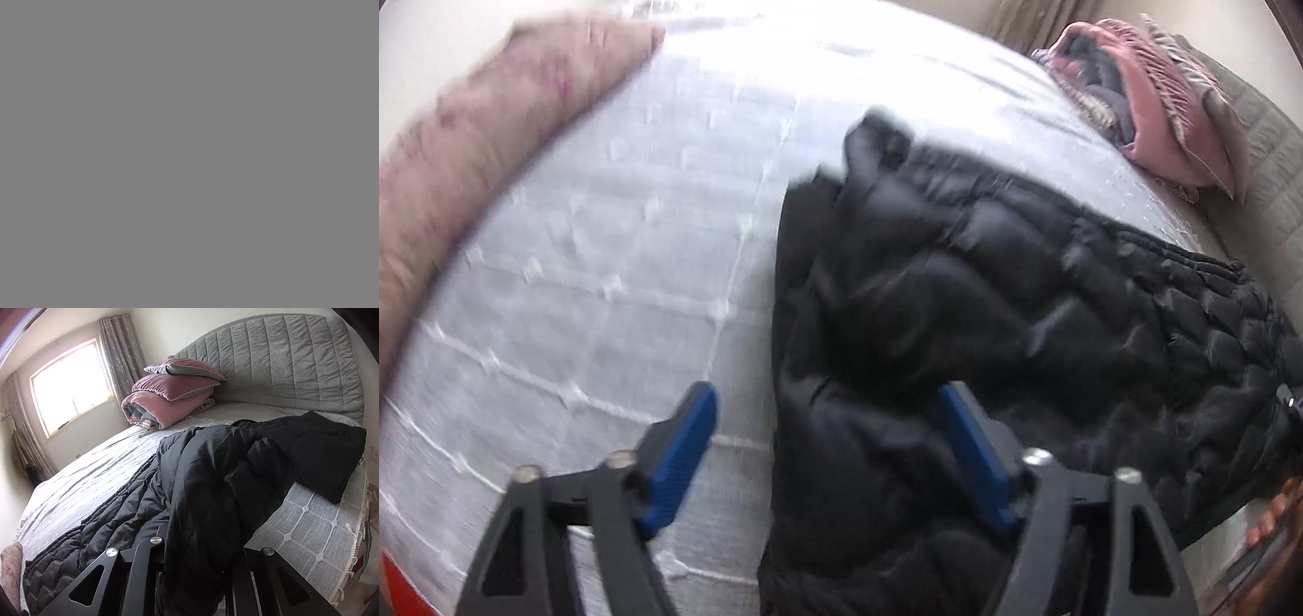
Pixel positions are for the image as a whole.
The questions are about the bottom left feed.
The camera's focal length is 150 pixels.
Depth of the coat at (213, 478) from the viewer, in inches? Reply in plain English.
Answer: The coat at (213, 478) is at a depth of 2.7 in.
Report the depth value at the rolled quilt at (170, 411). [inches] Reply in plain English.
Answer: The rolled quilt at (170, 411) appears at a camera distance of 34.4 in.
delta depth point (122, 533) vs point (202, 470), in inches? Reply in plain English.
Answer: The extra depth of point (122, 533) over point (202, 470) is 7.0 in.
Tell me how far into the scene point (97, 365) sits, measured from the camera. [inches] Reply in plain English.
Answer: Point (97, 365) is at a depth of 60.2 in.
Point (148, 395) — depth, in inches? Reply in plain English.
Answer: In this image, the depth of point (148, 395) is roughly 34.4 in.
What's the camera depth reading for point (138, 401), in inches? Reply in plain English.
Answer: Looking through the camera, point (138, 401) is about 34.7 in away.
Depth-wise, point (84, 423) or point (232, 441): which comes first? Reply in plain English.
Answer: Looking at point (84, 423) and point (232, 441), the camera sits closer to point (232, 441).
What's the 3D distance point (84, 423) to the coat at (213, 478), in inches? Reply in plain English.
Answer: From point (84, 423) to the coat at (213, 478) it is 99.2 in.
